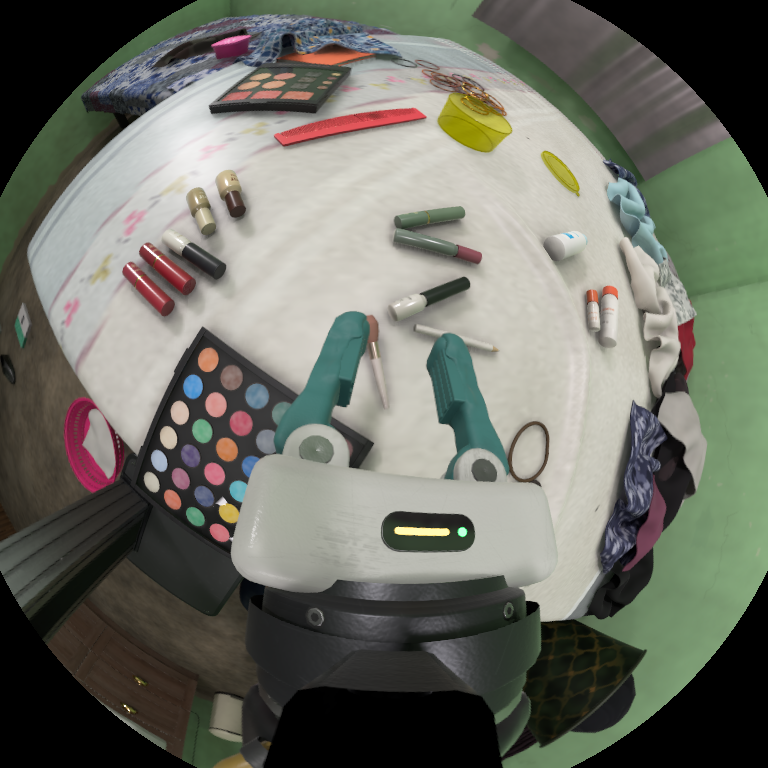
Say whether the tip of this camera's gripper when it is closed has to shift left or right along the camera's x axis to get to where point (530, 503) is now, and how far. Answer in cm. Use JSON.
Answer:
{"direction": "right", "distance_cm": 2.8}

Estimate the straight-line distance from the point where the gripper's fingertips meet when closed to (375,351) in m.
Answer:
0.094

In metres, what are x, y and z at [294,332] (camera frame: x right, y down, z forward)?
(-0.076, -0.044, 0.207)

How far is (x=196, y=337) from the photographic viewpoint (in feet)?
0.566

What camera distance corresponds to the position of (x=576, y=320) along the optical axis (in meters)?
0.282

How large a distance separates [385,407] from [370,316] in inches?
3.09

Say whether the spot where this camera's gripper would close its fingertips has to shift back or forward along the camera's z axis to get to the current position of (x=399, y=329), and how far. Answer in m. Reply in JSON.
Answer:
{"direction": "forward", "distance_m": 0.111}

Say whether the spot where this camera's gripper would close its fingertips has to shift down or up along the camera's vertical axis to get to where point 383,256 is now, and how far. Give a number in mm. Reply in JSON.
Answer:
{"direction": "up", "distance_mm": 104}

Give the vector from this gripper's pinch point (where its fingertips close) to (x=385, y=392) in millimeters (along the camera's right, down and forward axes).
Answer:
(-6, 27, 98)

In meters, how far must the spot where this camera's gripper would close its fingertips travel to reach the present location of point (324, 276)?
0.137

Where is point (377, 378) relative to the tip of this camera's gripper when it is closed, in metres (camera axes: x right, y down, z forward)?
(-0.013, 0.015, 0.096)

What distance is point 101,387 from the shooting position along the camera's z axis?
15.0cm

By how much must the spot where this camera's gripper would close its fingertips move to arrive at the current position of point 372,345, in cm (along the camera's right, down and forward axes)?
(-1.7, -1.2, 9.1)

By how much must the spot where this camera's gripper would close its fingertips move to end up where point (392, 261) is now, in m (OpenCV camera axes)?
(0.001, -0.100, 0.110)

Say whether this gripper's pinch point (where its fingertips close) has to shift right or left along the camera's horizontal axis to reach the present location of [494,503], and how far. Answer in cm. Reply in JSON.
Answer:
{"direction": "right", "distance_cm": 1.7}

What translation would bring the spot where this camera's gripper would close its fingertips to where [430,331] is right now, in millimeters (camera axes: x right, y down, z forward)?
(35, -29, 110)

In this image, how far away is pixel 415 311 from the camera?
22.2 centimetres

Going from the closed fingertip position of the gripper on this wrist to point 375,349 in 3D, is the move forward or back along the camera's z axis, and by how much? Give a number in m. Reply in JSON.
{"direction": "forward", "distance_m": 0.092}
